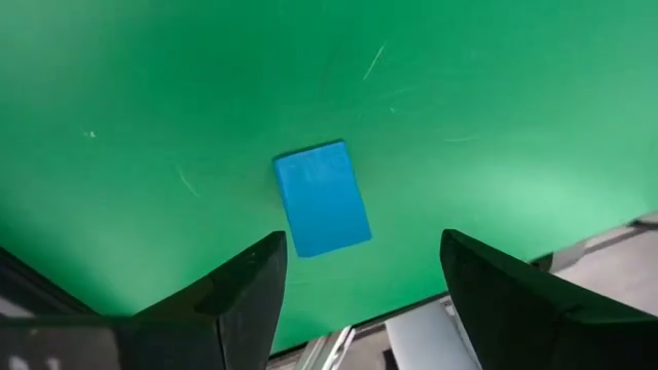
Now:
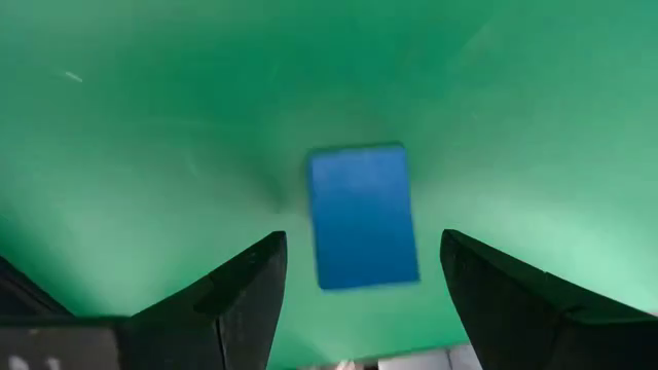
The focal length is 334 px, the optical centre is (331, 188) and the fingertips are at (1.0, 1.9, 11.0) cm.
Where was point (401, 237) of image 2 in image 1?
[355, 211]
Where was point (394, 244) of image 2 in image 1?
[350, 216]
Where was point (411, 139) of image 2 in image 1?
[351, 136]
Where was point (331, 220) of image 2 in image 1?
[300, 206]
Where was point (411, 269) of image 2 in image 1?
[366, 232]
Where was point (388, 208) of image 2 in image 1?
[341, 190]
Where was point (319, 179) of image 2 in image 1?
[284, 176]
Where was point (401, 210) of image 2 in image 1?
[352, 190]
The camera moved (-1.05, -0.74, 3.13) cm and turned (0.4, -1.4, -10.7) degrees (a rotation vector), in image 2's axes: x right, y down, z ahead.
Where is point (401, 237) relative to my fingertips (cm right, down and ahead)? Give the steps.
Match in image 1: (355, 211)
Lens distortion: small
With the camera's turn undone = (355, 211) rotated by (-0.4, 1.4, 10.7) degrees = (358, 218)
Shift in x = 358 − 401 = -43 px
Pixels from centre = 358 − 331 = 27 px
Depth = (focal length × move right − pixels from centre × move ahead) / shift = (334 × (-1.05) − 27 × 3.13) / (-43) = (-350.7 − 84.51) / (-43) = -435.21 / (-43) = 10.1 cm
Right of the camera = (x − centre x) × depth / focal length = (401 − 331) × 10.1 / 334 = 2.1 cm
Down from the camera = (y − centre y) × depth / focal length = (237 − 188) × 10.1 / 334 = 1.5 cm
From the fingertips = (right, down, depth) − fingertips = (2.1, 1.5, 10.1) − (1.0, 1.9, 11.0) = (1.1, -0.4, -0.9) cm
Between the fingers? yes
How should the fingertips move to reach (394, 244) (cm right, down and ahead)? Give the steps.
Match in image 1: (350, 216)
Lens distortion: small
With the camera's turn undone = (350, 216) rotated by (-0.4, 1.4, 10.7) degrees = (352, 222)
Shift in x = 352 − 394 = -42 px
Pixels from centre = 352 − 331 = 21 px
Depth = (focal length × move right − pixels from centre × move ahead) / shift = (334 × (-1.05) − 21 × 3.13) / (-42) = (-350.7 − 65.73) / (-42) = -416.43 / (-42) = 9.9 cm
Right of the camera = (x − centre x) × depth / focal length = (394 − 331) × 9.9 / 334 = 1.9 cm
Down from the camera = (y − centre y) × depth / focal length = (244 − 188) × 9.9 / 334 = 1.7 cm
From the fingertips = (right, down, depth) − fingertips = (1.9, 1.7, 9.9) − (1.0, 1.9, 11.0) = (0.9, -0.2, -1.1) cm
Between the fingers? yes
